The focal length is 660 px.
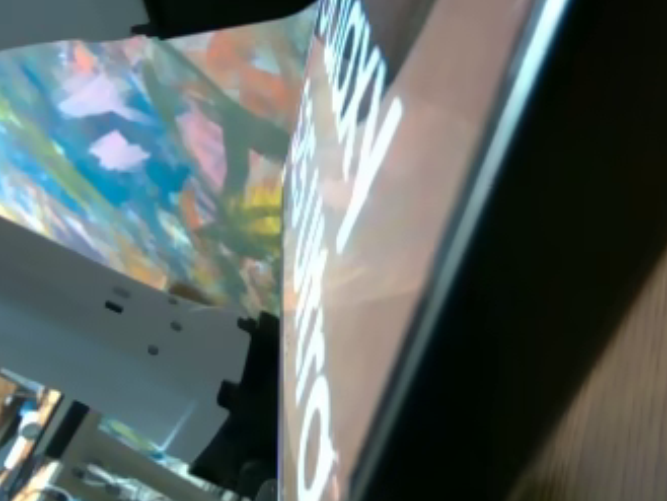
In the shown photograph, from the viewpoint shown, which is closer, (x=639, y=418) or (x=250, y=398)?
(x=250, y=398)

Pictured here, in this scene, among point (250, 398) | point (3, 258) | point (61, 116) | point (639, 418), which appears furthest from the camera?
point (61, 116)

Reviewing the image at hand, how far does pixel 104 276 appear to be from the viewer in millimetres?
301

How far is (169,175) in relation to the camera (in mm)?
1239

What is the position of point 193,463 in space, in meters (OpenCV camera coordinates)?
(-0.061, 0.093, 0.280)

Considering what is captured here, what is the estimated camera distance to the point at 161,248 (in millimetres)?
1472

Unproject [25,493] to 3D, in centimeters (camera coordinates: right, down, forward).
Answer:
(-63.7, 50.3, 129.7)

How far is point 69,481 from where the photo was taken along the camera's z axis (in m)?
1.284

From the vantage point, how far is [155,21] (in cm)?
18.6

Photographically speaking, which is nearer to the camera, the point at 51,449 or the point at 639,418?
the point at 639,418

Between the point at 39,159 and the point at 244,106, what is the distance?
589mm

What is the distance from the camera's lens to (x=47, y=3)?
18.6cm

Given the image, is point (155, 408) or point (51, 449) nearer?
point (155, 408)

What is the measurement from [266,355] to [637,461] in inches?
7.29

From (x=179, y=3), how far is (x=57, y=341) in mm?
158

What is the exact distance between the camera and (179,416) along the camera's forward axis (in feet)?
0.941

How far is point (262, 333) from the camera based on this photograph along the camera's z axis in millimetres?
328

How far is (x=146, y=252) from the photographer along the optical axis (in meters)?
1.513

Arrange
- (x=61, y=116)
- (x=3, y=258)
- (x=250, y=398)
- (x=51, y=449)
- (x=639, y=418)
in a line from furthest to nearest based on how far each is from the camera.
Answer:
(x=51, y=449) > (x=61, y=116) > (x=639, y=418) > (x=250, y=398) > (x=3, y=258)

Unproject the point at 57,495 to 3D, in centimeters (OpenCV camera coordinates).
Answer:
(-55.9, 49.7, 127.5)

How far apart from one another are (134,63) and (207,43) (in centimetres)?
15.9

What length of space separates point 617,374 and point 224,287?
121.9cm

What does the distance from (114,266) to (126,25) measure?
1524mm
